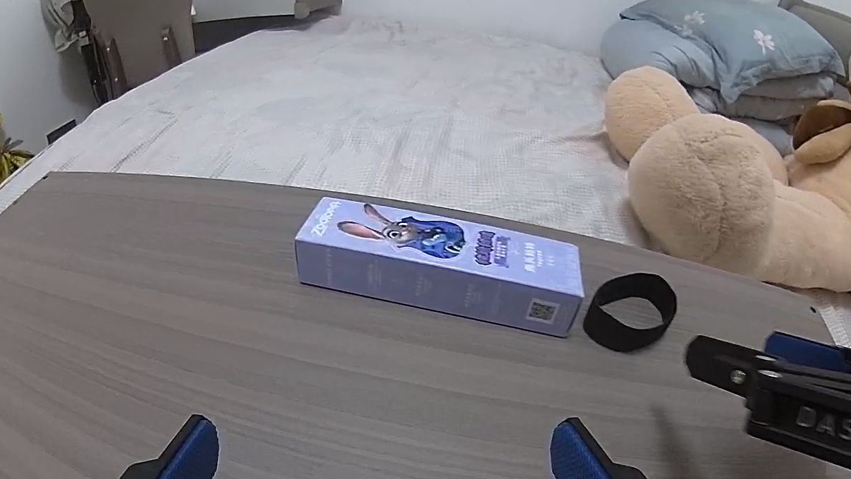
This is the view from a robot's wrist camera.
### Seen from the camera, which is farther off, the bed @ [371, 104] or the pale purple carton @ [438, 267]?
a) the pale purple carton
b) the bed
b

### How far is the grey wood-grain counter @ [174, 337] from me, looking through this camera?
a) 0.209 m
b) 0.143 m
a

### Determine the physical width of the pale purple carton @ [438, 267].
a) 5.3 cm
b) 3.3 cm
a

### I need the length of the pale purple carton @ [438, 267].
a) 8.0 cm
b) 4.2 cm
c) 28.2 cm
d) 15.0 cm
d

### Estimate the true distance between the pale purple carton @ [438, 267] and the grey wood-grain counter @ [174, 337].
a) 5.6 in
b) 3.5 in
a

